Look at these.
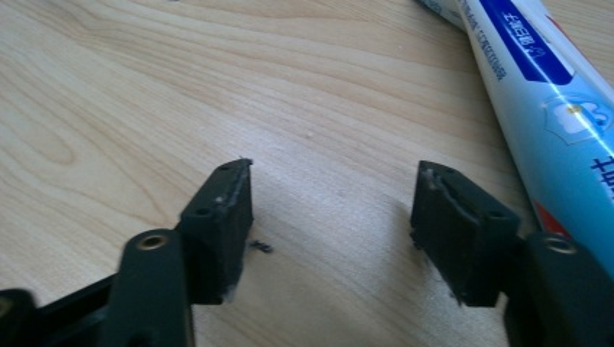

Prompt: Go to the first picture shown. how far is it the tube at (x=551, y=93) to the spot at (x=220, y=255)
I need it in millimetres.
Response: around 100 millimeters

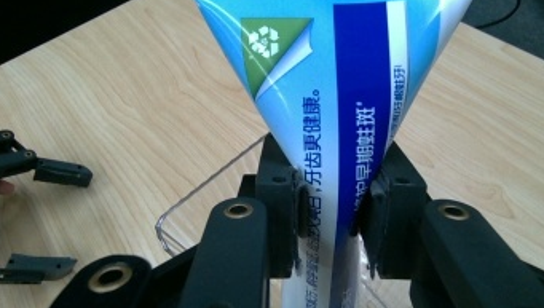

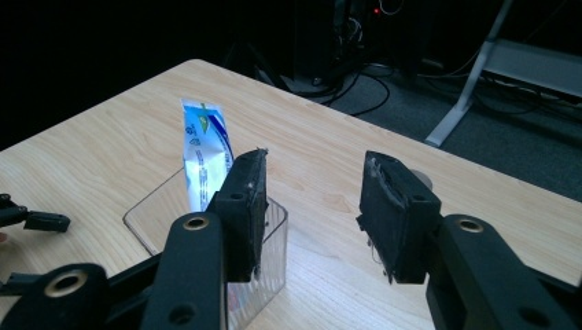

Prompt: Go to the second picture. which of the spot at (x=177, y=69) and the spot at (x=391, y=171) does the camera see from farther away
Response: the spot at (x=177, y=69)

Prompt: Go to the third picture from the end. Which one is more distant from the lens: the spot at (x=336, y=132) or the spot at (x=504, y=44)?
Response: the spot at (x=336, y=132)

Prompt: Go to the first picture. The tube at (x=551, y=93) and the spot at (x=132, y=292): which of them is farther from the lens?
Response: the tube at (x=551, y=93)

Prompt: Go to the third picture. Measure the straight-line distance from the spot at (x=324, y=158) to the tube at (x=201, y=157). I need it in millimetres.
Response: around 223 millimeters

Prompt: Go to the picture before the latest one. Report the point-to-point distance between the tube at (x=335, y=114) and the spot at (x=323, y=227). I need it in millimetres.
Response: around 30 millimeters

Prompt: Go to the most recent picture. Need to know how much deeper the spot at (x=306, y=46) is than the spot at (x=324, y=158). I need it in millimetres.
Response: around 1163 millimeters

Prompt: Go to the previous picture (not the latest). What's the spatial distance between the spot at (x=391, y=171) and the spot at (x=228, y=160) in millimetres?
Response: around 238 millimeters

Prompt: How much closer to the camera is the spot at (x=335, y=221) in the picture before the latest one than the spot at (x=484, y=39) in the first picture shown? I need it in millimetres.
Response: 24 millimeters

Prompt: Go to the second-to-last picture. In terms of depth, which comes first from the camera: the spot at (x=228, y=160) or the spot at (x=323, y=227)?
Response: the spot at (x=323, y=227)

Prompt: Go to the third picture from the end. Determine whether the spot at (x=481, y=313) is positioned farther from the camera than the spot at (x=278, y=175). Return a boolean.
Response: false

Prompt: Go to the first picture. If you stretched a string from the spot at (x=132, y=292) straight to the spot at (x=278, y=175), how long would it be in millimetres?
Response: around 73 millimeters

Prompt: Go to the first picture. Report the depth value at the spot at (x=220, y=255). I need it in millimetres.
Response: around 67 millimeters

